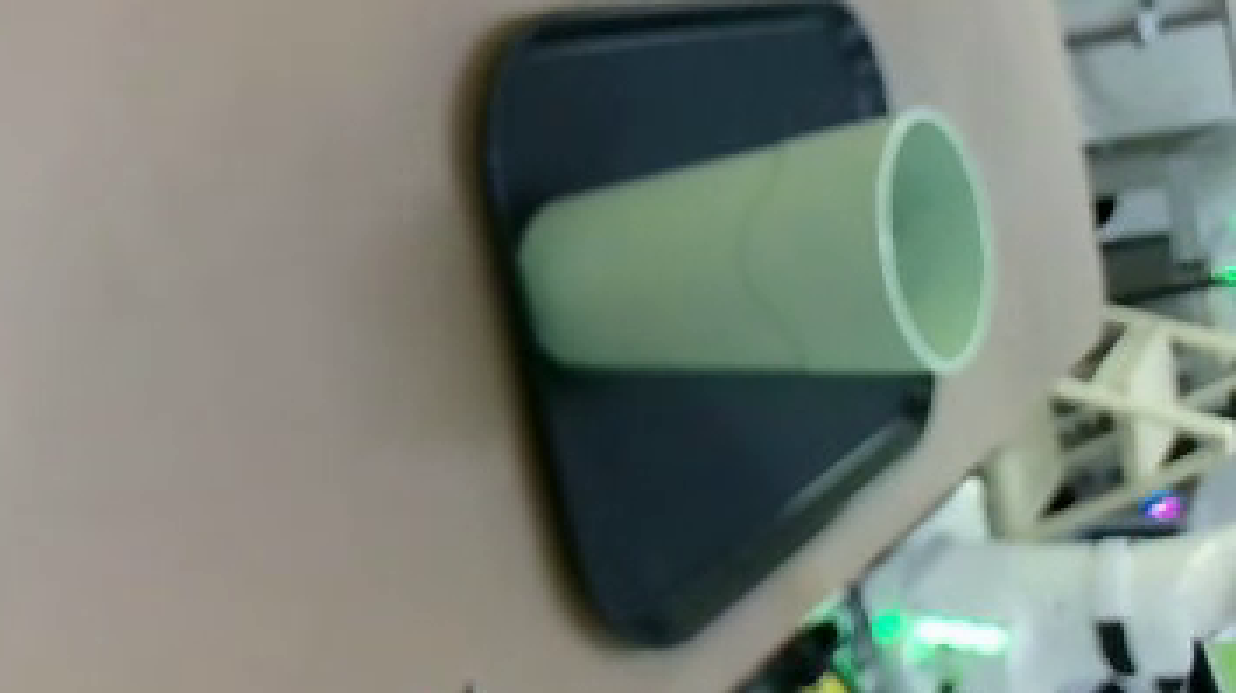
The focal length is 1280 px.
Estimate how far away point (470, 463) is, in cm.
44.6
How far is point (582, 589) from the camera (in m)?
0.488
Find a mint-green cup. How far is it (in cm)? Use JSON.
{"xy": [821, 253], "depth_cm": 39.2}
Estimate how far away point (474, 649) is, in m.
0.434
